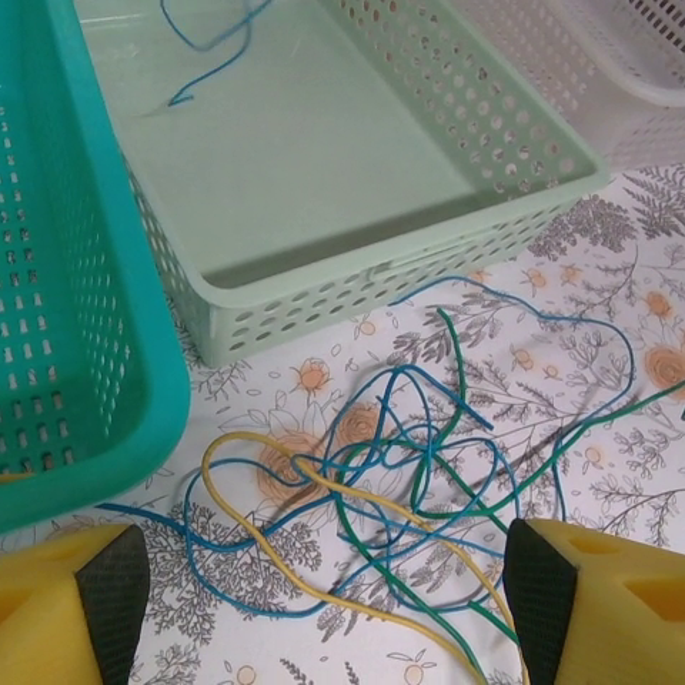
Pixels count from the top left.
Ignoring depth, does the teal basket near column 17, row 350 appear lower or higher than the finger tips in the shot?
higher

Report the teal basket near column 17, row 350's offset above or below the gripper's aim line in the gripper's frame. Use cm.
5.3 cm down

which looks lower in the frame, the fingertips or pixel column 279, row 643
pixel column 279, row 643

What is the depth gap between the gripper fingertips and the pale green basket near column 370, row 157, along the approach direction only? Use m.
0.352 m

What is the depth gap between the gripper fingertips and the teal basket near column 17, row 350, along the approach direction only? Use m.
0.179 m

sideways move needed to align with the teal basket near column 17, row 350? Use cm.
15.3 cm left

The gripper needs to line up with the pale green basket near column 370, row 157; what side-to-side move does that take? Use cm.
3.6 cm right

